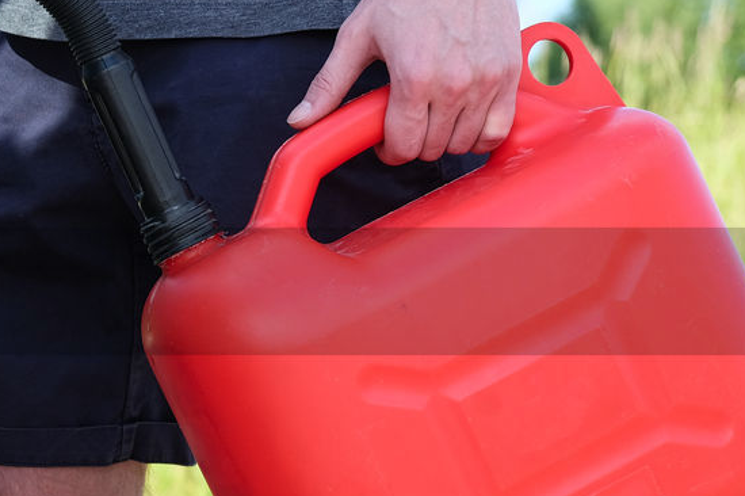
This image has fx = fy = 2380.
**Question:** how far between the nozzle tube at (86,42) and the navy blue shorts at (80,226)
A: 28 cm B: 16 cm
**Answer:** B

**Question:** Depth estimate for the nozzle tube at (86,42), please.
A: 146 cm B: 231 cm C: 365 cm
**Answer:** A

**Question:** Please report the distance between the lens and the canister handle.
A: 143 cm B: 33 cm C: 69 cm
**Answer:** A

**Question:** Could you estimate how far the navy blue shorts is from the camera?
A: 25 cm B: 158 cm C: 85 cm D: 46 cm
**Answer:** B

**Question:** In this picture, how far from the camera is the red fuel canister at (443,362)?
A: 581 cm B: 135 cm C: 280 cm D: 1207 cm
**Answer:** B

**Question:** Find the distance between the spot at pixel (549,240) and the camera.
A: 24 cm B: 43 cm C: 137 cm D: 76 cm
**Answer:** C

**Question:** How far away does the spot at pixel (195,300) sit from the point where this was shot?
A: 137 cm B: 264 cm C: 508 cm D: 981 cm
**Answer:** A

